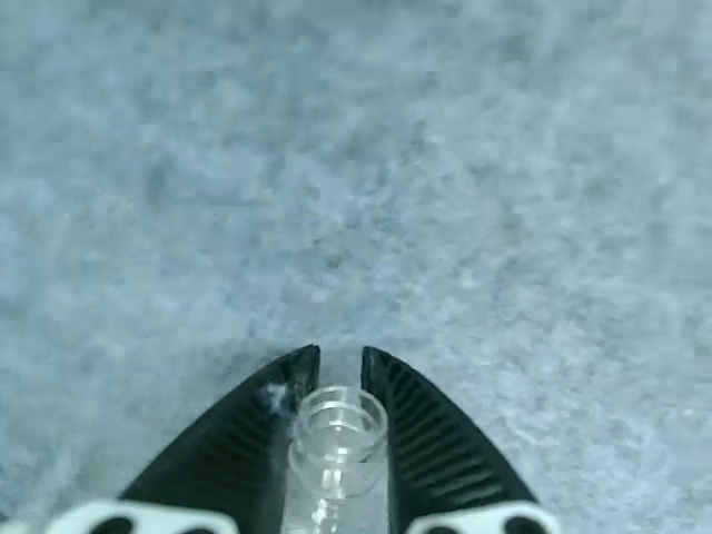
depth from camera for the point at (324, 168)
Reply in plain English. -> Its depth is about 4.1 in.
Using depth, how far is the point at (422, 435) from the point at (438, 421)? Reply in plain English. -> It comes to 0.2 in.
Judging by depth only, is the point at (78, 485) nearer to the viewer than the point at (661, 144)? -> no
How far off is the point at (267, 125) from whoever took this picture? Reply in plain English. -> Close to 4.0 in.
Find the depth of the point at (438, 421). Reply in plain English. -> 3.8 in from the camera.
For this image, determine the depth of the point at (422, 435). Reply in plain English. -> Close to 3.7 in.
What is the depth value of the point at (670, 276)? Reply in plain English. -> Estimated at 4.4 in.
